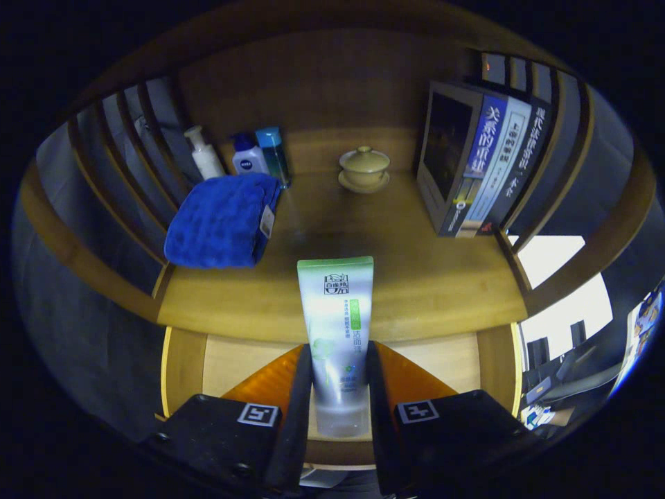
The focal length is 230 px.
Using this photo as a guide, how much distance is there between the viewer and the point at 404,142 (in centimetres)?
38.2

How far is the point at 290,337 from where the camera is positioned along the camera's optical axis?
0.246 metres

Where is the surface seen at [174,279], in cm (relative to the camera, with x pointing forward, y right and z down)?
(30.9, -26.3, 5.4)

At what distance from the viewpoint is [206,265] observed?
11.69 inches

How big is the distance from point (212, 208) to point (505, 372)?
537 millimetres

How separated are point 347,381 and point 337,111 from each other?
0.431 meters

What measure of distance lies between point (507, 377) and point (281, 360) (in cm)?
32.5

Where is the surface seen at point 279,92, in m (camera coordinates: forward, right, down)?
(0.292, -0.094, -0.313)

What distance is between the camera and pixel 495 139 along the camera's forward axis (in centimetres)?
16.7

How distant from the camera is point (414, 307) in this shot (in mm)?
255

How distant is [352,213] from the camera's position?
1.223 feet

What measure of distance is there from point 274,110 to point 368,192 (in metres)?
0.250

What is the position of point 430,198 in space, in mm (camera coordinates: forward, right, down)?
(343, 161, -98)

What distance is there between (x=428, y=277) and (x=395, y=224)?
11.5 centimetres

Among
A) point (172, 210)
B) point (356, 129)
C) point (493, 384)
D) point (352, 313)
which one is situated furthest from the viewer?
point (356, 129)

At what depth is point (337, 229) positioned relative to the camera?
0.351 m

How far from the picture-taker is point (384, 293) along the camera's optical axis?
27.2 centimetres

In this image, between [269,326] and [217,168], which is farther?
[217,168]

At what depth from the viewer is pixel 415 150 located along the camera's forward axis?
0.397 meters

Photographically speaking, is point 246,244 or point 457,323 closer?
point 457,323

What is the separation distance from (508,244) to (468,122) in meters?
0.220

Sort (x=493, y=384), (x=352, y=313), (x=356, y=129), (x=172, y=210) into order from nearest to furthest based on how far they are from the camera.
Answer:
(x=352, y=313), (x=493, y=384), (x=172, y=210), (x=356, y=129)

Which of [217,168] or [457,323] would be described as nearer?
[457,323]
